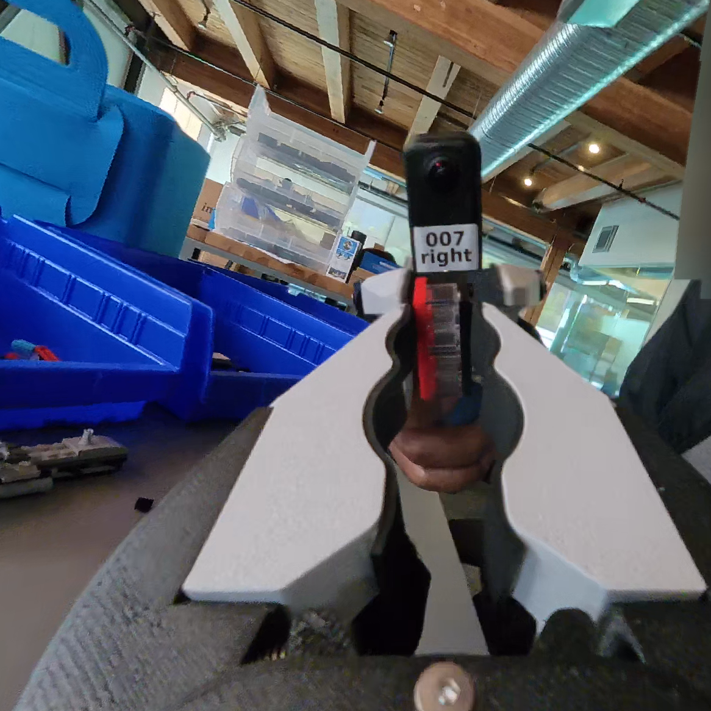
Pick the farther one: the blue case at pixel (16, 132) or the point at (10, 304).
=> the blue case at pixel (16, 132)
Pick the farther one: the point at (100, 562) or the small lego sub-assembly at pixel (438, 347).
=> the point at (100, 562)
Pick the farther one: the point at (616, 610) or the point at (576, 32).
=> the point at (576, 32)
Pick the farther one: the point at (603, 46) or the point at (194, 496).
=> the point at (603, 46)
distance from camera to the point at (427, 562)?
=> 348 mm
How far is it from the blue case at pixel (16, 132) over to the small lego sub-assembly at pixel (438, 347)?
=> 637 mm
